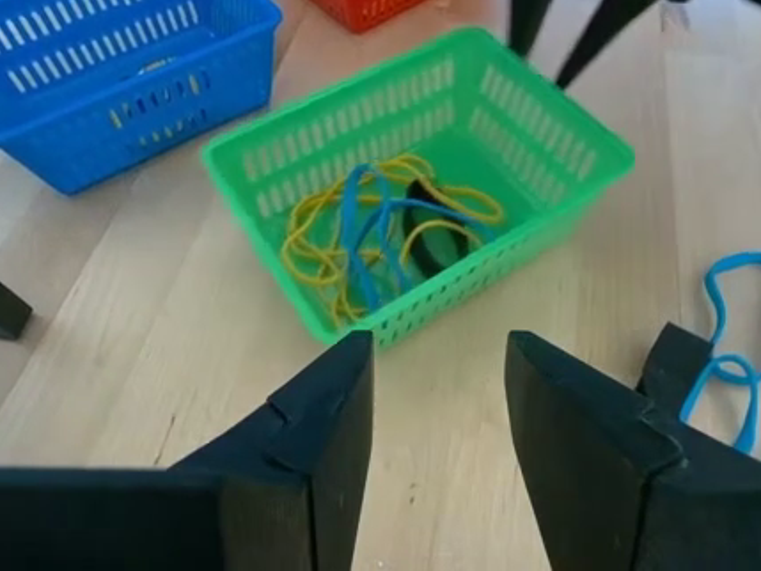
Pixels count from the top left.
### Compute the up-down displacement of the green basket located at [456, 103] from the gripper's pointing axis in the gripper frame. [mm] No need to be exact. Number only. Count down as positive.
-28

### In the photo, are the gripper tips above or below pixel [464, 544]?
above

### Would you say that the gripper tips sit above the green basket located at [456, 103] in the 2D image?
no

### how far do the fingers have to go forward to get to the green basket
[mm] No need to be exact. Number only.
216

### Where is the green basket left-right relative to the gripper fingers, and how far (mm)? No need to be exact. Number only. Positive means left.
-27

